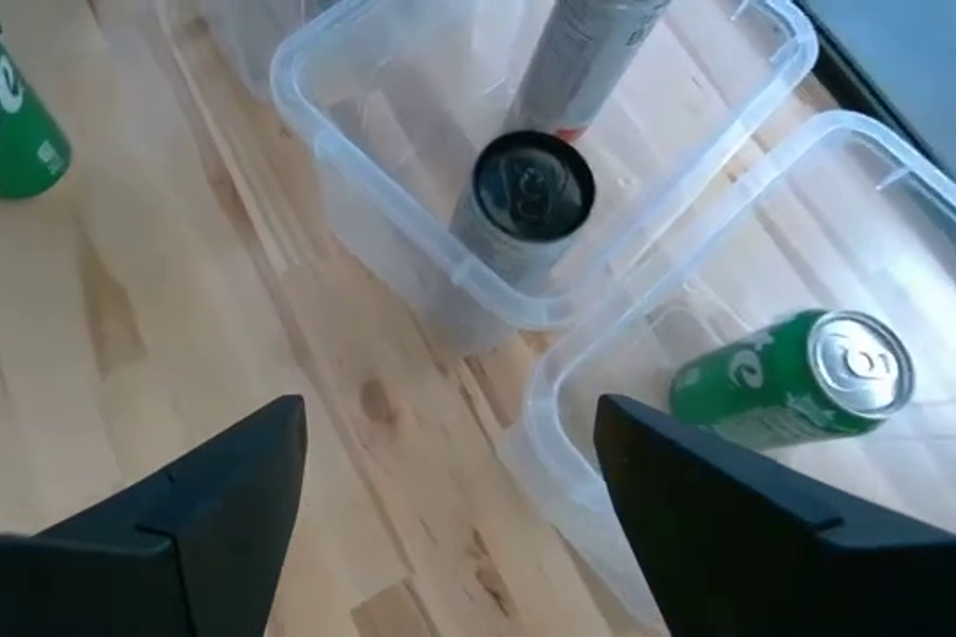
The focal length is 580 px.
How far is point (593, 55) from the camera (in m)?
0.33
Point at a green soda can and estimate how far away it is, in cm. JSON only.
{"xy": [809, 381], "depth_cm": 27.2}
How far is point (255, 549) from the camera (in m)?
0.08
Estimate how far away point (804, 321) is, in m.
0.29
